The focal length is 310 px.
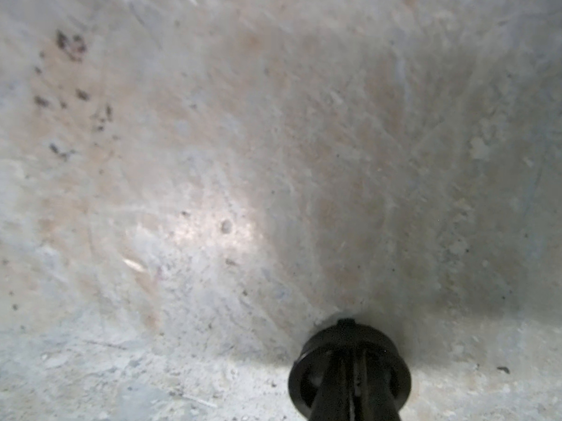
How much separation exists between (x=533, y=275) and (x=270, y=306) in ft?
0.258

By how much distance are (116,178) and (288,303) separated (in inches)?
2.14

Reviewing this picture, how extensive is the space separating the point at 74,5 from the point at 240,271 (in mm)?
67

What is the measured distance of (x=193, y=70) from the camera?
7.4cm

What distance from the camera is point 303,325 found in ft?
0.325

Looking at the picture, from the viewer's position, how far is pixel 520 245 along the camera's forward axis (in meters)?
0.078

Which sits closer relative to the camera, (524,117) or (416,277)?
(524,117)

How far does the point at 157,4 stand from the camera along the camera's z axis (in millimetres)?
70

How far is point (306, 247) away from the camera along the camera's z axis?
0.289ft

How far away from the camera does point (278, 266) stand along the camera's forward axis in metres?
0.092

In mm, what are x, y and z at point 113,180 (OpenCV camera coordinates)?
(-40, -7, 88)

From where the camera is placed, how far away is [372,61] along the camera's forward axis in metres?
0.067

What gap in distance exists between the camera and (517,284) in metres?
0.083

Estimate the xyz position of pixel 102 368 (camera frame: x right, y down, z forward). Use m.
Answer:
(-0.054, 0.046, 0.116)

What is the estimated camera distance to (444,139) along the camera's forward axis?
7.1 cm

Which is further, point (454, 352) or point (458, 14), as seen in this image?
point (454, 352)

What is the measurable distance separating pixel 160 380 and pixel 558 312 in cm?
12.9

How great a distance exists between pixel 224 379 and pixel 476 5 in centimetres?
12.2

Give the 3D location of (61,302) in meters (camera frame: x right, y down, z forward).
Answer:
(-0.060, 0.024, 0.107)

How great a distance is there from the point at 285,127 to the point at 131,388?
9.7cm
